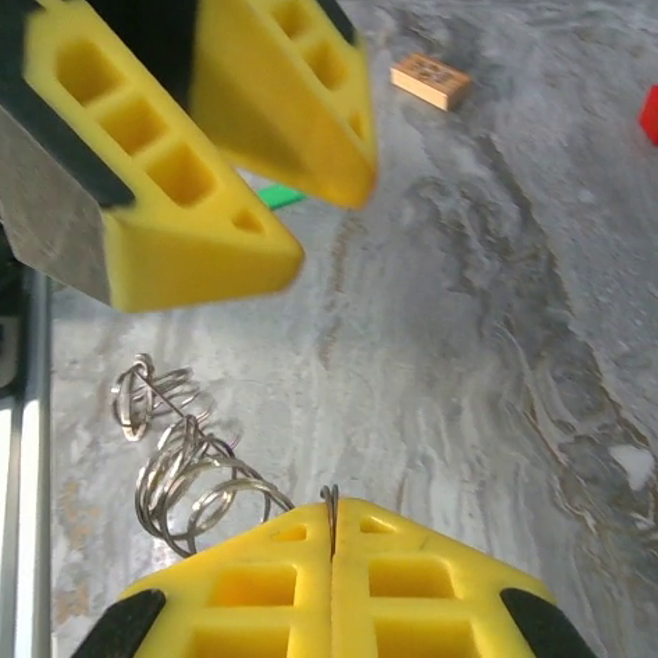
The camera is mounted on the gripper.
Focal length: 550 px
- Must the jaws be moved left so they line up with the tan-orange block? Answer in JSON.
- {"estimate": false}
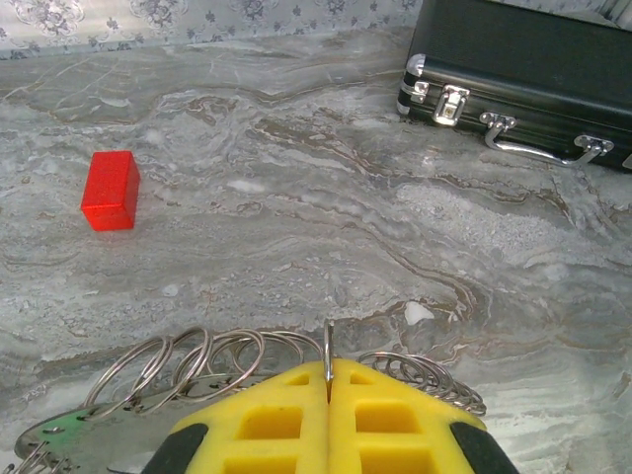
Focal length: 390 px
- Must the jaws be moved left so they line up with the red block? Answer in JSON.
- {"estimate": true}
